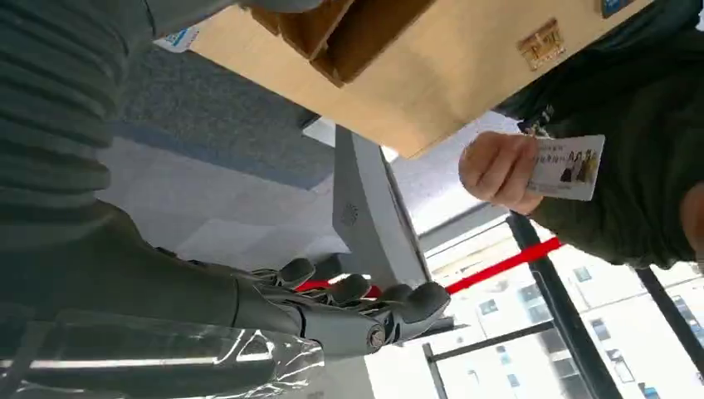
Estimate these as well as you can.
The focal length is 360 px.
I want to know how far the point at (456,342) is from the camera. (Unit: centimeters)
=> 358.3 cm
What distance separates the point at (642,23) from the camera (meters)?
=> 0.606 m
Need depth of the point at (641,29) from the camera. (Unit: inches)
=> 24.2 in
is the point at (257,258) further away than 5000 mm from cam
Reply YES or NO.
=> NO
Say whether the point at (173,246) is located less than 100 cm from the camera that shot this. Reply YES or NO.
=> NO
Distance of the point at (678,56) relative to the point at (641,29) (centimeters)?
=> 11.8 cm
